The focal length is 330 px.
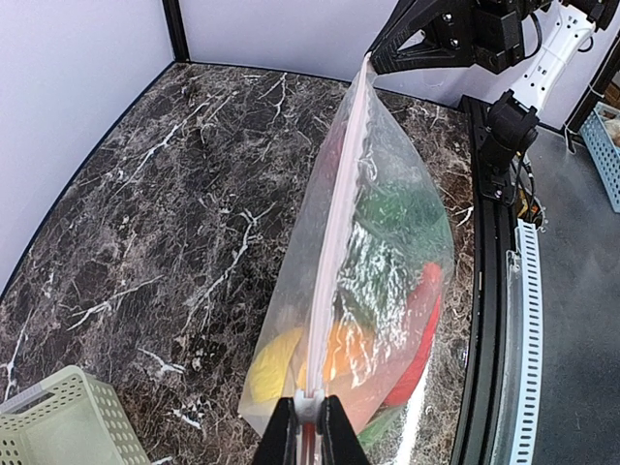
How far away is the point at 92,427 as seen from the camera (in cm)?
31.1

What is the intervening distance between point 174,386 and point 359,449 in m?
0.361

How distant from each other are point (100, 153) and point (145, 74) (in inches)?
9.87

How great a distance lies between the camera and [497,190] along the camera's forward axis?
50.7 cm

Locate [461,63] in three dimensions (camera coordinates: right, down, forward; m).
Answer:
(0.116, -0.124, 0.200)

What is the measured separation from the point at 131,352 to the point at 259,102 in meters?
0.502

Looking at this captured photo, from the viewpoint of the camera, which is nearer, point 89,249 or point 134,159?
point 89,249

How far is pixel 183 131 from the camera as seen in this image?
580mm

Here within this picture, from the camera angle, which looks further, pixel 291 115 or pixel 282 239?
pixel 291 115

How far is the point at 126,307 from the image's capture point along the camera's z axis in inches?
15.84

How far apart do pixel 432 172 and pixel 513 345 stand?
0.309m

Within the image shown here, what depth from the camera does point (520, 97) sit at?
415 mm

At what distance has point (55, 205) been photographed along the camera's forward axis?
1.639 feet

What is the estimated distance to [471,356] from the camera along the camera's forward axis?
1.228 ft

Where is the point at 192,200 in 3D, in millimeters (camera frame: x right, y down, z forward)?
(-169, -52, 495)

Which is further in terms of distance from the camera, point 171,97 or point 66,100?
point 171,97

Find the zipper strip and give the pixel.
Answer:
(339, 208)

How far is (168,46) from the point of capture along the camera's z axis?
71.3cm
